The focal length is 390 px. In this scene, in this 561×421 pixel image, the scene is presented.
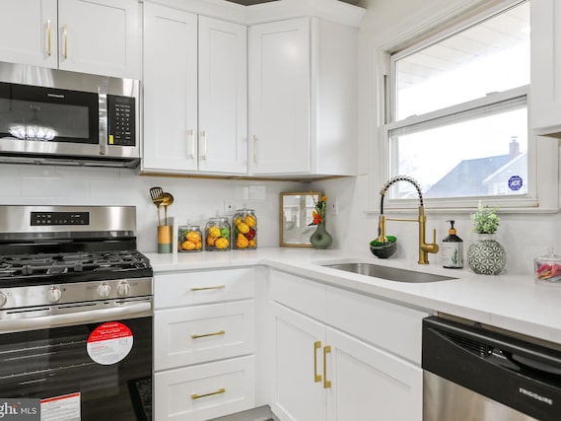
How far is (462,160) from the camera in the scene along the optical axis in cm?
187

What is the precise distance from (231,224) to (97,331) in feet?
3.89

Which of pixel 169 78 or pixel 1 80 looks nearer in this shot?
pixel 1 80

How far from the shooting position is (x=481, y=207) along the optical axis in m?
1.55

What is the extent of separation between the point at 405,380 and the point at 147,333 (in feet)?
3.78

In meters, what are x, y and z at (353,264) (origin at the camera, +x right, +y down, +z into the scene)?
(0.39, 0.29, 2.06)

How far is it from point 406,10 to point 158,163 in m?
1.60

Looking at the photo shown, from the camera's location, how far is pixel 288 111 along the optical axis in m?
2.36

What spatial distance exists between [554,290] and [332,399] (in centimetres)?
89

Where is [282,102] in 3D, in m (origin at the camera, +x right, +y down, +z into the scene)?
(0.01, -0.66, 2.38)

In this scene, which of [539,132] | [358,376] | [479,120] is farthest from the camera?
[479,120]

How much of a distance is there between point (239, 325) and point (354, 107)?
150 cm

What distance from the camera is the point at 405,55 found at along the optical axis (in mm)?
2215

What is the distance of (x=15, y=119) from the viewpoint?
1874mm

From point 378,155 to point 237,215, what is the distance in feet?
3.34

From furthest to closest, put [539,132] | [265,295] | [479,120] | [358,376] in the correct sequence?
[265,295]
[479,120]
[358,376]
[539,132]

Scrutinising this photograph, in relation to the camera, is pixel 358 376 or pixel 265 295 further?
pixel 265 295

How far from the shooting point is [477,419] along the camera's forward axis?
0.96 m

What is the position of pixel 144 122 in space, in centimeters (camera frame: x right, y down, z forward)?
(-75, -48, 216)

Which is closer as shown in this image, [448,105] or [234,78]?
[448,105]

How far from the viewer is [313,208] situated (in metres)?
2.71

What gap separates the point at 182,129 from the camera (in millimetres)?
2255

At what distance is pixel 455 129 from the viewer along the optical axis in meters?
1.92
